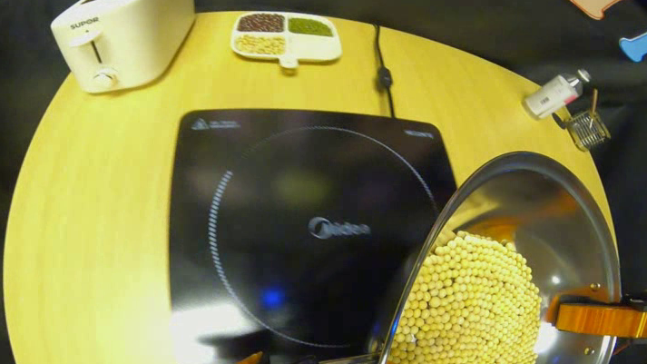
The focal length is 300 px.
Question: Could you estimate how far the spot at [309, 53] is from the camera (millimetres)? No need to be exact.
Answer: 373 millimeters

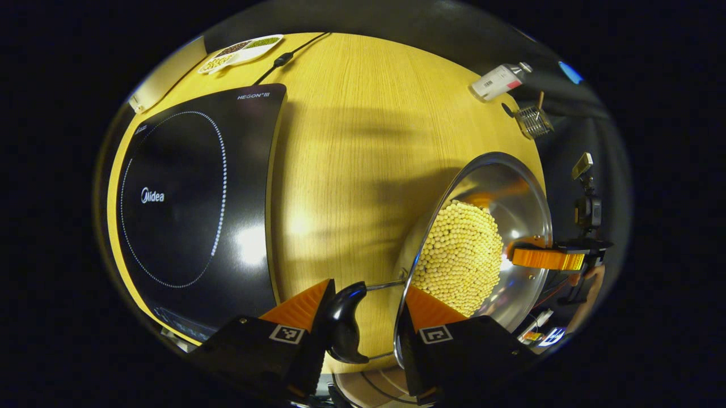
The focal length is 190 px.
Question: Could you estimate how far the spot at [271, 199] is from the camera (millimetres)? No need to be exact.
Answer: 164 millimeters

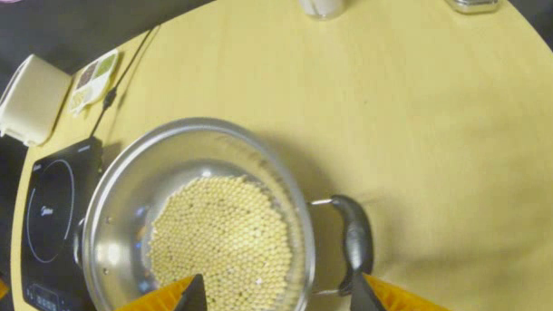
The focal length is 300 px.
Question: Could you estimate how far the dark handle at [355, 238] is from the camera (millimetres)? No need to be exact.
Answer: 180 millimeters

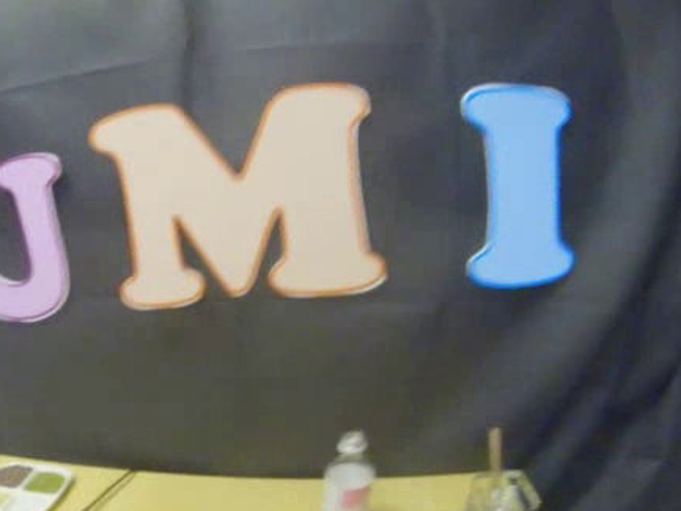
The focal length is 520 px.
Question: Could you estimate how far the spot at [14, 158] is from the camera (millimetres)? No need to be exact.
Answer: 609 millimeters

